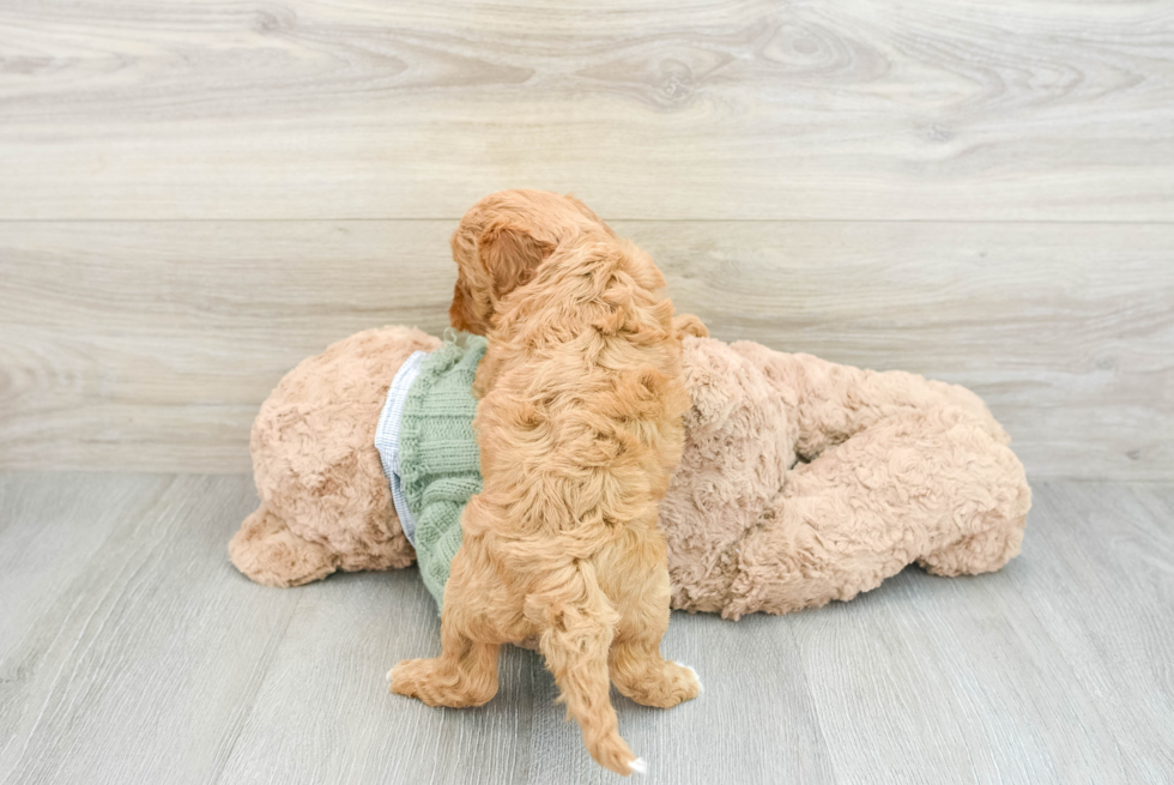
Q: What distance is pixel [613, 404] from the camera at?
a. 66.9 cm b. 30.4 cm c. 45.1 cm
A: c
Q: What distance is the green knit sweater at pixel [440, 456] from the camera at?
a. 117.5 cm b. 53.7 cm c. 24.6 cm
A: b
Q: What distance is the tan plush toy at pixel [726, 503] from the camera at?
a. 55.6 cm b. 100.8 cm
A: a
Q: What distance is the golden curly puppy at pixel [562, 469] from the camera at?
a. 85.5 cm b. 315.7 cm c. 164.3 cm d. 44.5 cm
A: d
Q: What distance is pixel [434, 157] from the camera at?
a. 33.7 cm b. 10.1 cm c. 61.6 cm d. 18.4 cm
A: c
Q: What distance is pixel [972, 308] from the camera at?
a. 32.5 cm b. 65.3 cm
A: b
